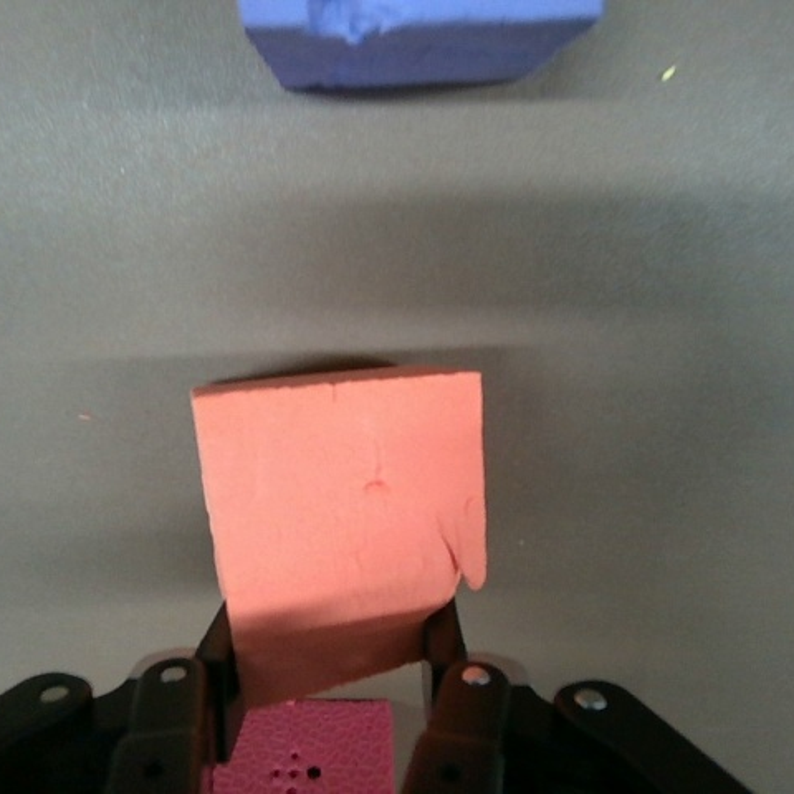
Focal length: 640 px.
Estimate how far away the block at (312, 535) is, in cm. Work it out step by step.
Physical span ≈ 5.8 cm
Endpoints: (214, 548), (483, 513)
Apparent span = √((483 - 214)² + (548 - 513)²) = 271 px
Depth = focal length · physical span / apparent span = 640 · 5.8 / 271 = 13.7 cm
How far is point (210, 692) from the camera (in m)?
0.119
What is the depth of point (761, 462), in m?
0.198
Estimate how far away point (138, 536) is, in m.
0.199
